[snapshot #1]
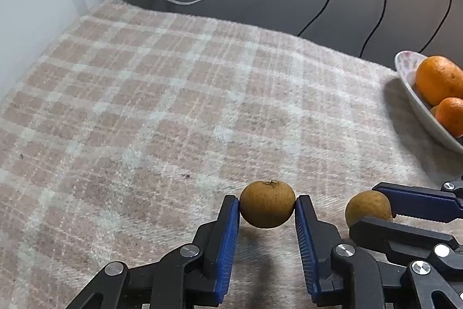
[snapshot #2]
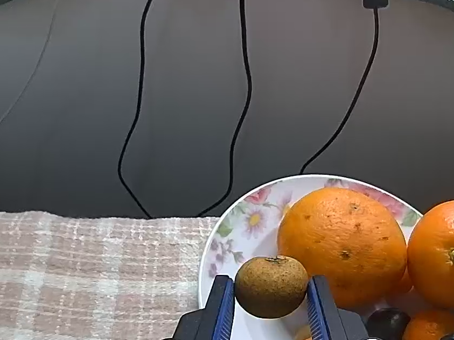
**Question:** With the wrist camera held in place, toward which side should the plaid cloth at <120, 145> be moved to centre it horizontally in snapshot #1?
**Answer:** right

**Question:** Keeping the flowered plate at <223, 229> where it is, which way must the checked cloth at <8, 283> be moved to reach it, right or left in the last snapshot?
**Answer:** right

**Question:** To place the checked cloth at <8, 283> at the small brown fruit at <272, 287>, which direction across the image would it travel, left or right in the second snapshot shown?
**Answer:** right

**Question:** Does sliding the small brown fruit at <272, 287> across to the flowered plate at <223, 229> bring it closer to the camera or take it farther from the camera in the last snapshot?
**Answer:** farther

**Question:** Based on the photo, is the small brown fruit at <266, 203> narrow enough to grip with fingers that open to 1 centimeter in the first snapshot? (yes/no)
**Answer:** no

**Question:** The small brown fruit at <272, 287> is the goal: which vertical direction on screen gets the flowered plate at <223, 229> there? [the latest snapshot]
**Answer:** down

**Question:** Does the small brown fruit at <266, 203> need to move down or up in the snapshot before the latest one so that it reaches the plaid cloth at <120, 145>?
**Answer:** up

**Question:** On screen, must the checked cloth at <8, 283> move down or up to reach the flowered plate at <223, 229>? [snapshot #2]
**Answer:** up

